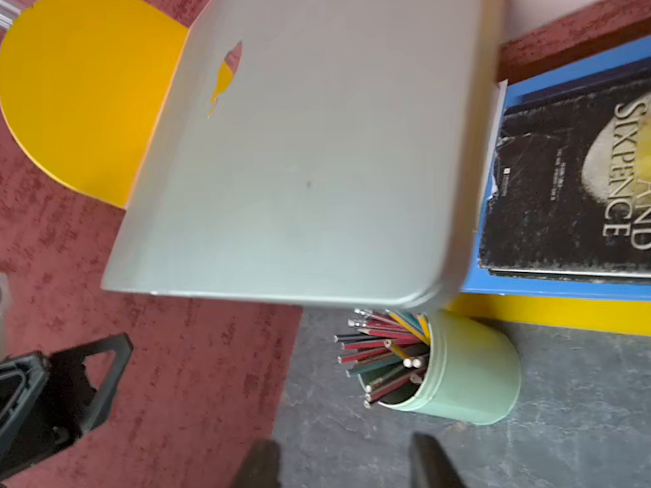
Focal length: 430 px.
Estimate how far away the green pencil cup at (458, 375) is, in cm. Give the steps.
Real size ≈ 10.0 cm
Opposite edges: (441, 416), (481, 324)
Size in the image = √((481 - 441)² + (416 - 324)²) = 100 px
Distance = focal length × real size / size in the image = 430 × 10.0 / 100 = 43.0 cm
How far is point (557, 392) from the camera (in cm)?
44.2
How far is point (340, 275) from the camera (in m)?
0.088
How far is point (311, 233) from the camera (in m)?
0.102
